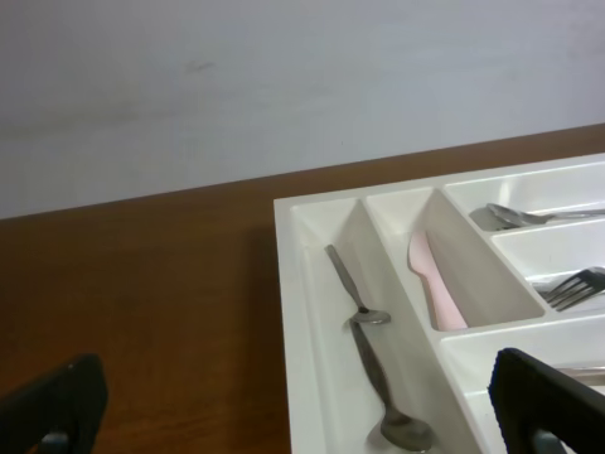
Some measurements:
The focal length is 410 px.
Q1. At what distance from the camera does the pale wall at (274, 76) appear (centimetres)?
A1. Roughly 56.9 centimetres.

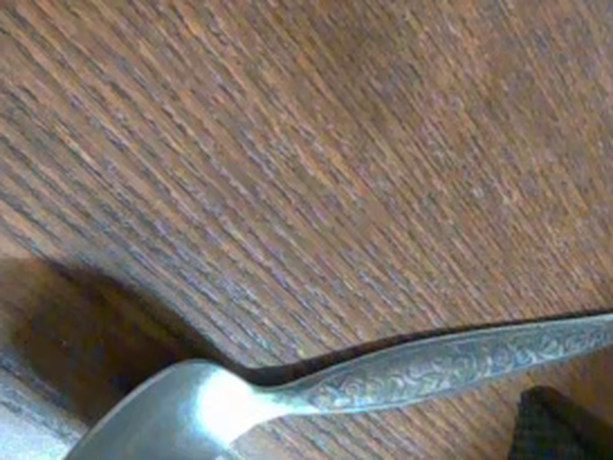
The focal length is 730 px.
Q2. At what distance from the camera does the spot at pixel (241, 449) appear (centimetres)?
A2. Roughly 12.5 centimetres.

